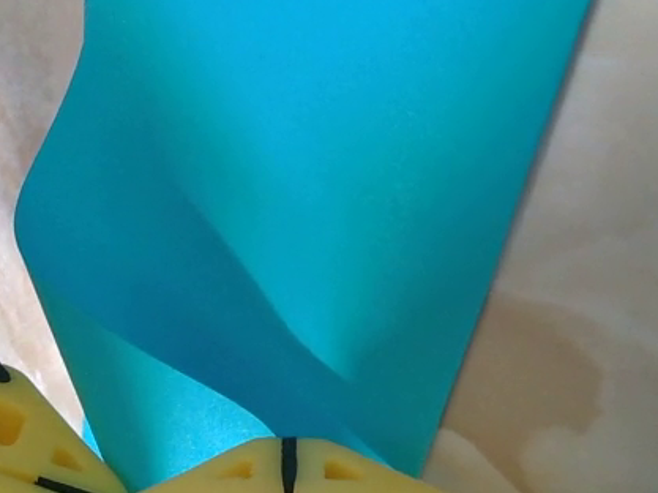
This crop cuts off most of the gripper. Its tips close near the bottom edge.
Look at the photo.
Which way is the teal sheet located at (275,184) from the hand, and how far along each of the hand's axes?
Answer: Approximately 0.2cm to the left, 3.6cm up and 2.6cm forward.
